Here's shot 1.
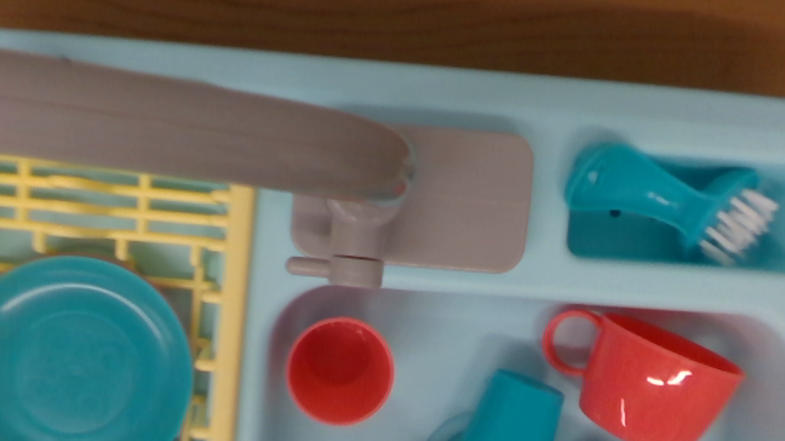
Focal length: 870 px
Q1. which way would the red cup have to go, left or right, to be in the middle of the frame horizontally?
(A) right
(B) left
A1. B

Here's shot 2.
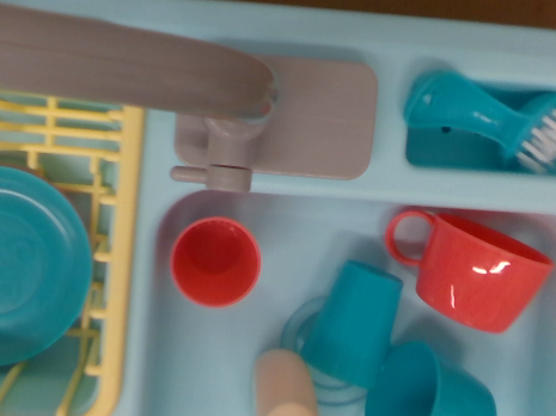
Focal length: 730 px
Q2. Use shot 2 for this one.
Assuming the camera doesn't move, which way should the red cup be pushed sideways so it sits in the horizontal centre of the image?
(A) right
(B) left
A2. B

